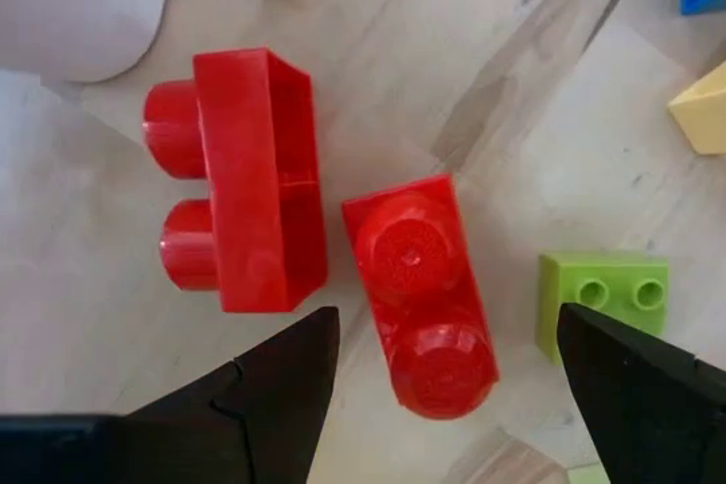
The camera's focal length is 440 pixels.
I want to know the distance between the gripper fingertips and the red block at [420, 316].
approximately 0.9 cm
